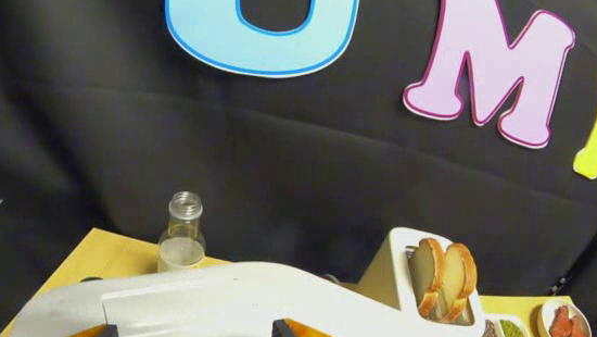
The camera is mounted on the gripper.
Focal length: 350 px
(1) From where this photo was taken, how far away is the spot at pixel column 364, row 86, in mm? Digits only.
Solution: 504
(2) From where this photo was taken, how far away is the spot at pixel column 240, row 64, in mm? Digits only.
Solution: 473
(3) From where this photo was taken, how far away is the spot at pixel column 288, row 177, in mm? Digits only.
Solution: 564
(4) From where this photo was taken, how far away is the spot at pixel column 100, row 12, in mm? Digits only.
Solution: 406
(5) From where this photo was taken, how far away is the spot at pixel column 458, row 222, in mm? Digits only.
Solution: 640
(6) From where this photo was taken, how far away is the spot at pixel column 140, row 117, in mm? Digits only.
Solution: 488
